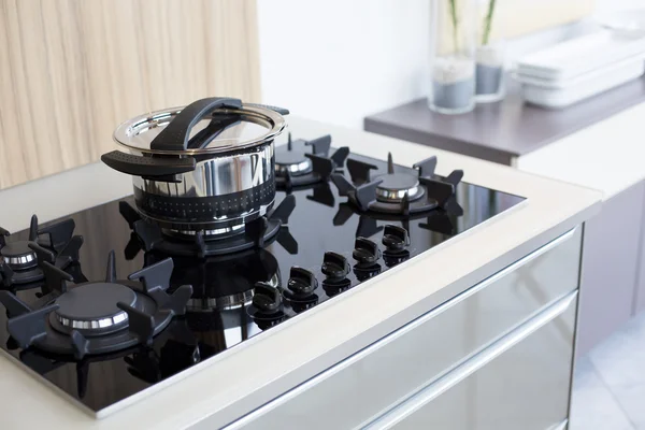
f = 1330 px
* **the gray planter located at (489, 74) long side:** 0.11 m.
* **the stainless steel pot span across:** 0.22 m.
* **bigger object the burner cap located at (95, 307) | the pot lid:** The pot lid.
